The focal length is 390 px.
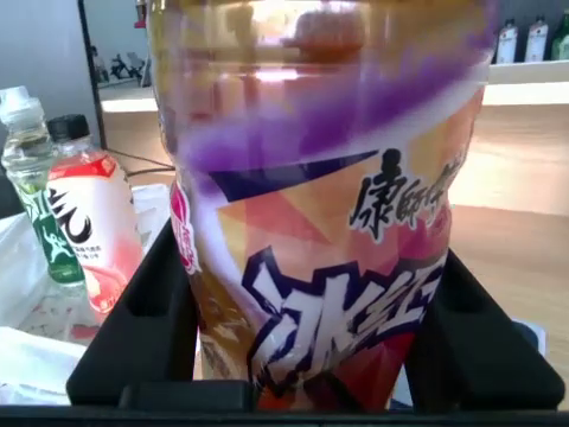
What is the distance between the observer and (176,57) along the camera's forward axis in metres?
0.060

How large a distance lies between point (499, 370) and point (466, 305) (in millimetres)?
18

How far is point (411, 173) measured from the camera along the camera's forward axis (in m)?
0.065

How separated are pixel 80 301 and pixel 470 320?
16.86 inches

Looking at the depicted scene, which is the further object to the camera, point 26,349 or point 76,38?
point 76,38

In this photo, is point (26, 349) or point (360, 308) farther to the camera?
point (26, 349)

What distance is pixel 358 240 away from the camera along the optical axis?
0.067 m

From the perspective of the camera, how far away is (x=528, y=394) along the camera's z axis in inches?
2.57

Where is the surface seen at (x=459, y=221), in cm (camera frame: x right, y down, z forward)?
(21.2, 0.9, 48.3)

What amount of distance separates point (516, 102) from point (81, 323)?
466mm

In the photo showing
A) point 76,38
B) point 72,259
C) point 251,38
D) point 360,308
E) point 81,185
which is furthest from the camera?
point 76,38

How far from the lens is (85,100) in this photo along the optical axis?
61.2 centimetres

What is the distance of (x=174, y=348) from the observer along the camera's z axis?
0.074 m

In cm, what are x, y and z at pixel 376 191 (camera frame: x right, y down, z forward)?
(1.5, -0.4, 6.4)

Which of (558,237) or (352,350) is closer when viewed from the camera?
(352,350)

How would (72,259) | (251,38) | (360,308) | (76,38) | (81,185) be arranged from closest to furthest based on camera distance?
(251,38) → (360,308) → (81,185) → (72,259) → (76,38)

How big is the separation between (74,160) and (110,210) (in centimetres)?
4.7

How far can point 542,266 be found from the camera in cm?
39.0

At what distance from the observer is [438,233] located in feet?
0.247

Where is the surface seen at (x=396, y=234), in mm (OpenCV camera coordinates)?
(20, 4, 69)

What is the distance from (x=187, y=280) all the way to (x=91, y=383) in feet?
0.097

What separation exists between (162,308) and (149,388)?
0.081ft

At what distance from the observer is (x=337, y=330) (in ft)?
0.248
